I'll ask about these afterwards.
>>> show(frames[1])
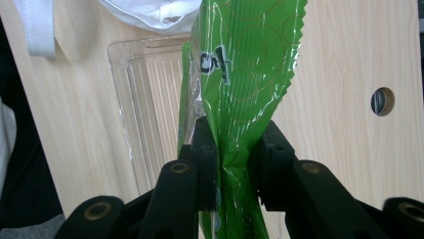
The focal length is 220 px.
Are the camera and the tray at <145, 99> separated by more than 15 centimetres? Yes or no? yes
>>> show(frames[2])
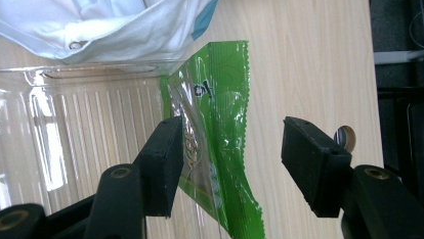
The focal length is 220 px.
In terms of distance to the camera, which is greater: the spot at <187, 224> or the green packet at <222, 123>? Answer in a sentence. Depth comparison of the spot at <187, 224> and the green packet at <222, 123>: the farther is the spot at <187, 224>.
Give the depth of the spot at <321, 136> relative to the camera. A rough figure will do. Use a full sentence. The distance between the camera and the spot at <321, 136> comes out to 8 centimetres.
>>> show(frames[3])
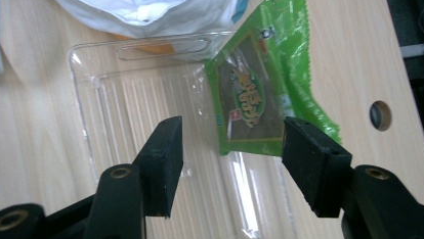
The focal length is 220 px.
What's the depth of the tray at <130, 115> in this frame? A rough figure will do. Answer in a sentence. Seen from the camera, the tray at <130, 115> lies at a depth of 25 centimetres.
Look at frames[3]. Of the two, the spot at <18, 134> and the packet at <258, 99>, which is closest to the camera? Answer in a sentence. Comparing the spot at <18, 134> and the packet at <258, 99>, the smaller distance from the camera belongs to the packet at <258, 99>.
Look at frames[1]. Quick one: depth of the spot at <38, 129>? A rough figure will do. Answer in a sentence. The range from the camera to the spot at <38, 129> is 27 centimetres.
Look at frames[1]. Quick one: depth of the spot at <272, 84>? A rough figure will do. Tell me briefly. The spot at <272, 84> sits 8 centimetres from the camera.
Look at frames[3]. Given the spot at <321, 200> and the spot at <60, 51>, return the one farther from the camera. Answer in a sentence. Of the two, the spot at <321, 200> and the spot at <60, 51>, the farther is the spot at <60, 51>.
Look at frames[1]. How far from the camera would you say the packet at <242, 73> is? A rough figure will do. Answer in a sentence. The z-distance from the camera to the packet at <242, 73> is 8 centimetres.
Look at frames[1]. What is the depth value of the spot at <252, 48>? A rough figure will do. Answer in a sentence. In camera coordinates, the spot at <252, 48> has a depth of 8 centimetres.
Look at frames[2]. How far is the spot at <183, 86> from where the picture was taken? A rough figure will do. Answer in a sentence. In camera coordinates, the spot at <183, 86> has a depth of 15 centimetres.
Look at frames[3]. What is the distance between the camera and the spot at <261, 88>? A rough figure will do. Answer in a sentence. The photo places the spot at <261, 88> at a depth of 17 centimetres.
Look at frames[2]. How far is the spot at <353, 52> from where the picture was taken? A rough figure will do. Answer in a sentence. From where the picture was taken, the spot at <353, 52> is about 35 centimetres away.
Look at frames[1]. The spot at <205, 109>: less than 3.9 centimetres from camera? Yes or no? no
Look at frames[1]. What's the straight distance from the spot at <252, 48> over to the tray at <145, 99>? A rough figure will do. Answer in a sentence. The direct distance between the spot at <252, 48> and the tray at <145, 99> works out to 24 centimetres.
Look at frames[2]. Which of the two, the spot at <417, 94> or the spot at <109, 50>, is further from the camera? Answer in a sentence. From the camera's viewpoint, the farther of the spot at <417, 94> and the spot at <109, 50> is the spot at <417, 94>.
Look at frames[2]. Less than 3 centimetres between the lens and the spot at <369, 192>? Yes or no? no
